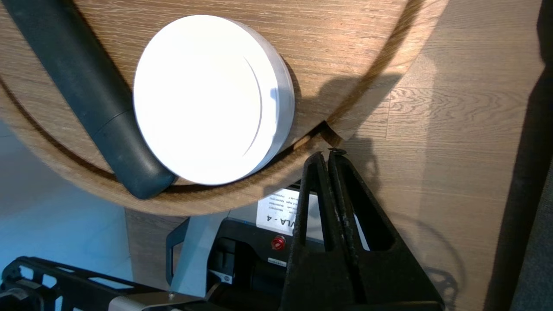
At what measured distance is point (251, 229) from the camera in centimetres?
60.0

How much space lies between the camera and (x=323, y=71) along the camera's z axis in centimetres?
15.7

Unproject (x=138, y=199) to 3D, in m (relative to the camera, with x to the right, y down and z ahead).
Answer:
(-0.115, 0.035, 0.227)

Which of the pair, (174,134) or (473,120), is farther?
(473,120)

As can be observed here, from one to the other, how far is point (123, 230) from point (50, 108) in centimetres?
93.6

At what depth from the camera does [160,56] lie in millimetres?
136

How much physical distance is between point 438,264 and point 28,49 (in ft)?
2.887

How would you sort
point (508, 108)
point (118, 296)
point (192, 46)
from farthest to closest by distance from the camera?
point (508, 108) → point (118, 296) → point (192, 46)

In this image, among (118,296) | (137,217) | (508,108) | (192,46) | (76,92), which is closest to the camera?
(192,46)

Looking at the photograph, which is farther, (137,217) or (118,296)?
(137,217)

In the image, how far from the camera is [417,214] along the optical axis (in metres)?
0.723

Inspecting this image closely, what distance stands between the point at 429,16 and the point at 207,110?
11.7cm

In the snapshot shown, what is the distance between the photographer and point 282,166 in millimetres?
188

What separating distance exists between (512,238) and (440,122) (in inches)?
12.84

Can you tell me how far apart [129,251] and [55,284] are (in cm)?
68.1

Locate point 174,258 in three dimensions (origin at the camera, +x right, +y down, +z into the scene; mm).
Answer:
(-277, 275, 746)

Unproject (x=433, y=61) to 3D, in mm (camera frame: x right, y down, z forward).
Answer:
(361, -220, 642)

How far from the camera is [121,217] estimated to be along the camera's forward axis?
3.319ft

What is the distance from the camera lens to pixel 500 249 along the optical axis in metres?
0.671

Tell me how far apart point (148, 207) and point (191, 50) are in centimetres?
14.5

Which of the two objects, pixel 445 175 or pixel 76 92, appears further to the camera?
pixel 445 175

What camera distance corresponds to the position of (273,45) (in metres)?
0.162

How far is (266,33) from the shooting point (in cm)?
16.2
